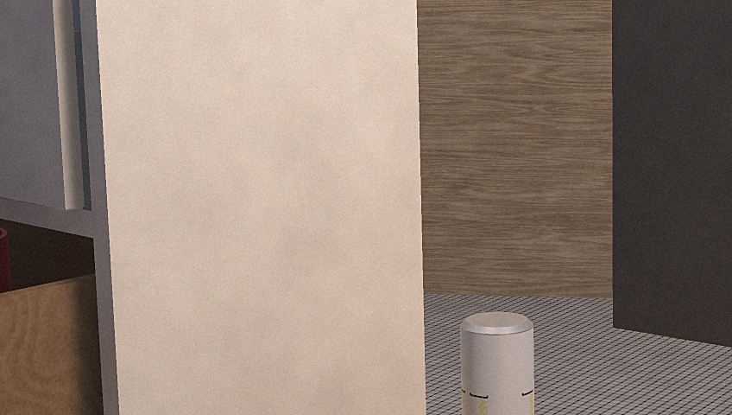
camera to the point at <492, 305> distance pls 4.40 meters
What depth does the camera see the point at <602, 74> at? 4.34 meters
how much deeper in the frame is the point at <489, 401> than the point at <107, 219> 0.33 meters
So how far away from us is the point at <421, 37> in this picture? 4.43 meters
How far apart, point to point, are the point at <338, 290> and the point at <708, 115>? 0.28 meters
